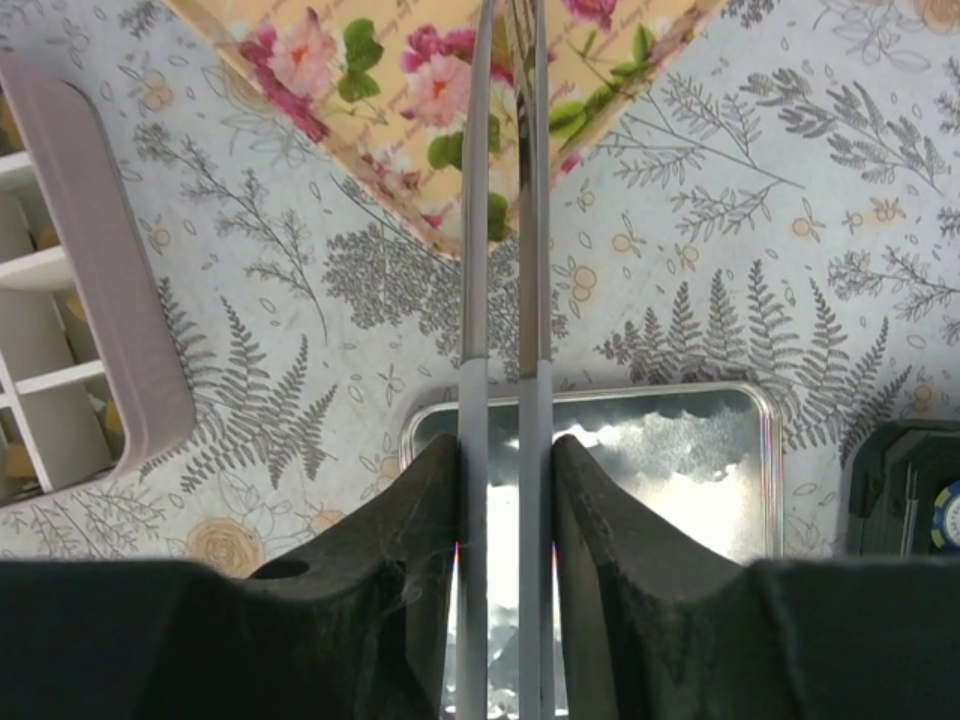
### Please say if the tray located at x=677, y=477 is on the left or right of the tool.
right

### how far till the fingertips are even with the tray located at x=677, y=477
0.085 m

